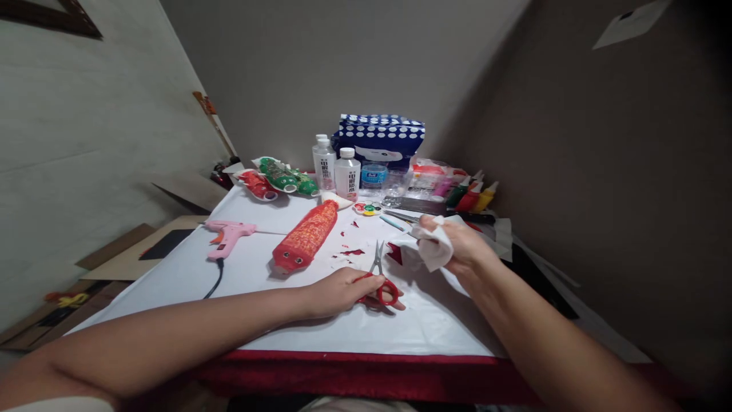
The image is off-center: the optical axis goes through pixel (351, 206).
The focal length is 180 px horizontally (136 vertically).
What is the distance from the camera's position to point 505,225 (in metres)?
0.409

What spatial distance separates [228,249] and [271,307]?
204 mm

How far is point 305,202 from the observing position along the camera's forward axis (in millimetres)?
511

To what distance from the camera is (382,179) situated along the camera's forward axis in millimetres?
495

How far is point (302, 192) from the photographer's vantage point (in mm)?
519

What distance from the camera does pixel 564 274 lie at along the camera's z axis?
297mm

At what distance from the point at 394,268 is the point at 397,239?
0.086m

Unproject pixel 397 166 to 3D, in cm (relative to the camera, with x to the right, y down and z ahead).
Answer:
(13.3, -15.4, 51.3)

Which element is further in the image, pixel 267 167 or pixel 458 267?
pixel 267 167

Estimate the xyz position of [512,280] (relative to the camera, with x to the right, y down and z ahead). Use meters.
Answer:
(0.183, 0.111, 0.202)

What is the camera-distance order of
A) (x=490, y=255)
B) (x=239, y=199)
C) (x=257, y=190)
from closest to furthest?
(x=490, y=255), (x=257, y=190), (x=239, y=199)

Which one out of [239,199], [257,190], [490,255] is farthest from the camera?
[239,199]

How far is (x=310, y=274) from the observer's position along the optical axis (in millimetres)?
298

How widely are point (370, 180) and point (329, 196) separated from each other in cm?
13.1

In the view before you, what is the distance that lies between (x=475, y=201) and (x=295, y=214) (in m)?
0.453

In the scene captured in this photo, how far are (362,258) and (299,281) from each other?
0.117m

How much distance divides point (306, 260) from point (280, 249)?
0.148 ft

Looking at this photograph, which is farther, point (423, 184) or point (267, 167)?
point (423, 184)

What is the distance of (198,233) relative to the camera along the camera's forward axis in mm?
406

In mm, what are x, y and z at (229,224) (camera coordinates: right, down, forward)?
(-261, 51, 384)

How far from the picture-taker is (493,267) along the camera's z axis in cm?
20.7

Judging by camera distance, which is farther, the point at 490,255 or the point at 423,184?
the point at 423,184

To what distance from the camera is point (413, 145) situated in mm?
446
